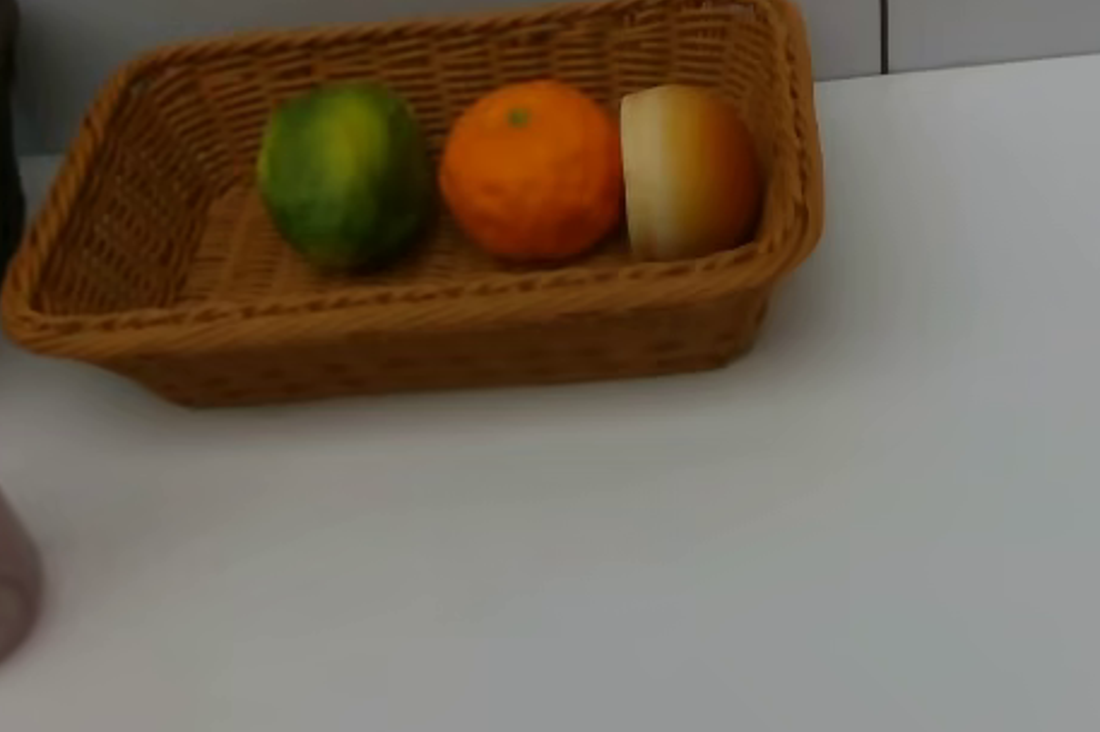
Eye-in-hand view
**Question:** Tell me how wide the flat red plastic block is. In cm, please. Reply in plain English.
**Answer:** I can't tell, because I don't see any flat red plastic block.

**Question:** Find a green fruit. Give the pixel, then the depth in cm.
**Answer:** (347, 172), 49.6 cm

**Question:** Find the light tan basket and give the pixel.
**Answer:** (410, 328)

